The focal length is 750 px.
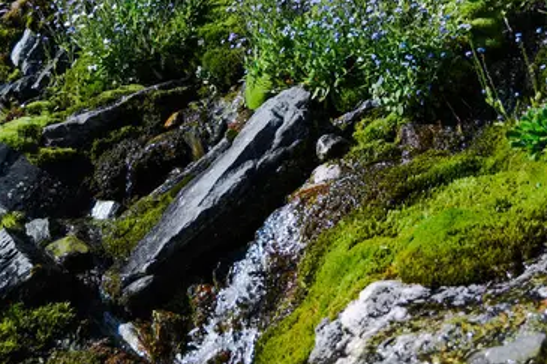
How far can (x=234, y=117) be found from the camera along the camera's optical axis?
7382 mm

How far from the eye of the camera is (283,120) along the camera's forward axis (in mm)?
6321

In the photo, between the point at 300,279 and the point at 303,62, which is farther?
the point at 303,62

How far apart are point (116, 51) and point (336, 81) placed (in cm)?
314

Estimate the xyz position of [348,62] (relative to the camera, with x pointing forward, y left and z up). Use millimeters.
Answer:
(6594, -663, 1061)

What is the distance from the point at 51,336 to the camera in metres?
5.86

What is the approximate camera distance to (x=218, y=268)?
5.90m

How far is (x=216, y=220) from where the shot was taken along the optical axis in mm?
5912

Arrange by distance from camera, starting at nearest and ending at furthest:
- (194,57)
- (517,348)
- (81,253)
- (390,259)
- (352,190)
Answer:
(517,348) → (390,259) → (352,190) → (81,253) → (194,57)

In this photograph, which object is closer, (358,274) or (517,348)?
(517,348)

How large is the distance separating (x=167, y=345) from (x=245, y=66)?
3.03 meters

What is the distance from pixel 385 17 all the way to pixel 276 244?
2208 mm

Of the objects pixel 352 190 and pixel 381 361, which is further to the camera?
pixel 352 190

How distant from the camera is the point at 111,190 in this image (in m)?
7.43

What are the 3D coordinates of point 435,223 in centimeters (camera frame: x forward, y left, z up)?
(440, -95, -25)

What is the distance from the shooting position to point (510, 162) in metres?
5.02

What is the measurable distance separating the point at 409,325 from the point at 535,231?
3.15ft

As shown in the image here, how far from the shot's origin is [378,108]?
6.35m

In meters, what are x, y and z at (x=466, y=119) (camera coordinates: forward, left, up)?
(5.83, -1.52, 0.49)

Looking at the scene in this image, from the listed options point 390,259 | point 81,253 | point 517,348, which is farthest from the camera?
point 81,253

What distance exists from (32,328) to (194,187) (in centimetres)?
164

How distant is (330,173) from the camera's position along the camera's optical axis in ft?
19.5

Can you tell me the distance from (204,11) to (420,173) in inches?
183
